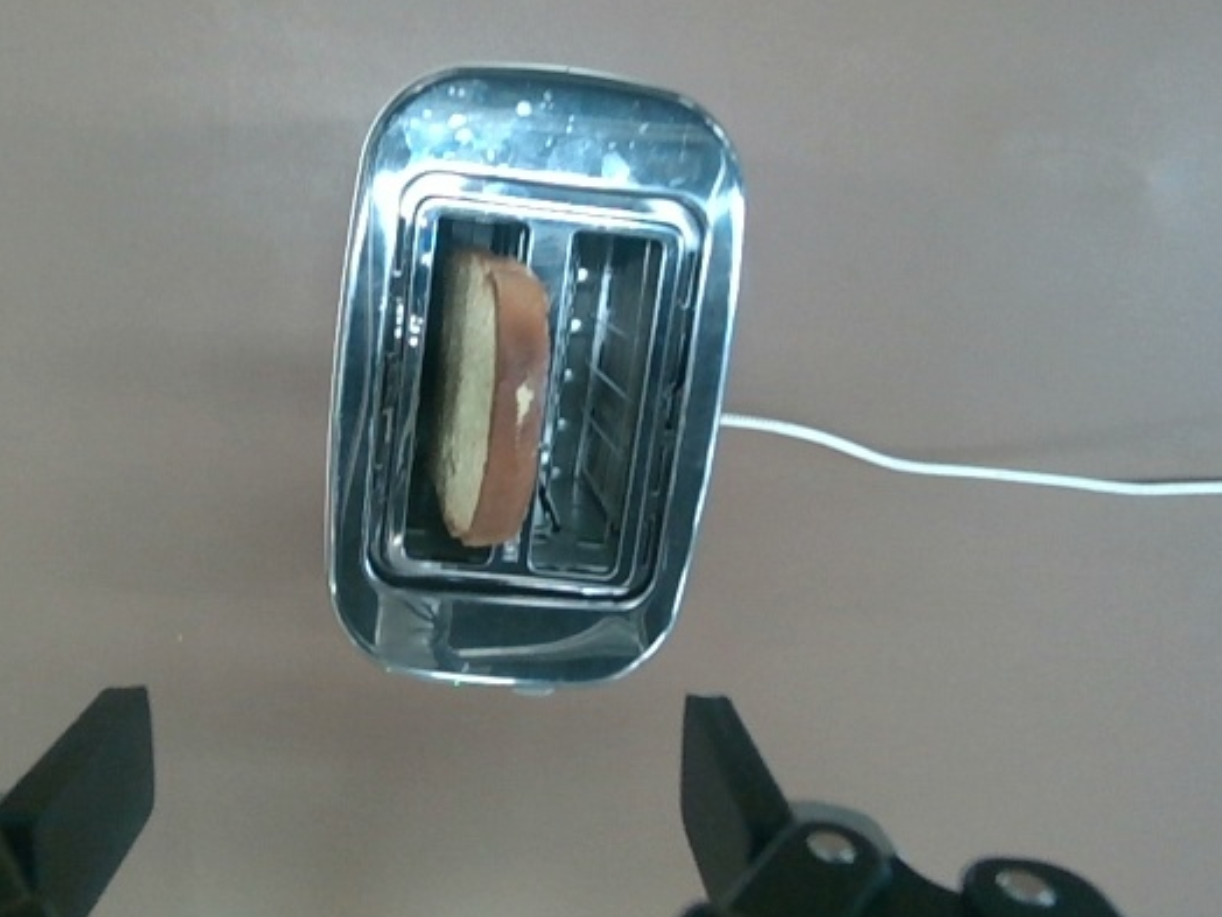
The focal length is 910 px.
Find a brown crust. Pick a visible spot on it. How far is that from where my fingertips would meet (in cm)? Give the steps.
Where the fingertips would meet: at (426, 715), depth: about 16.4 cm
Brown crust: at (509, 481), depth: about 31.2 cm
Ahead = object depth - fingertip depth = 31.2 - 16.4 = 14.8 cm
Right of the fingertips: about 1.9 cm
Down from the fingertips: about -2.7 cm
Straight-line distance = sqrt(ahead^2 + right^2 + down^2) = sqrt(14.8^2 + 1.9^2 + (-2.7)^2) = 15.2 cm
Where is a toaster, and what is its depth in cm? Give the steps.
Position in the image: (591, 178)
Edges: (487, 682), (568, 71)
Apparent size = sqrt((568 - 487)^2 + (682 - 71)^2) = 616 px
Actual size: about 24.9 cm
Depth = focal length * actual size / apparent size = 910 * 24.9 / 616 = 36.8 cm
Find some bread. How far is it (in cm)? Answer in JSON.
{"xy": [493, 325], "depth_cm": 31.0}
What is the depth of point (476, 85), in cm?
34.0
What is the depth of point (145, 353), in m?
0.526
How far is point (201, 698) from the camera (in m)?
0.566
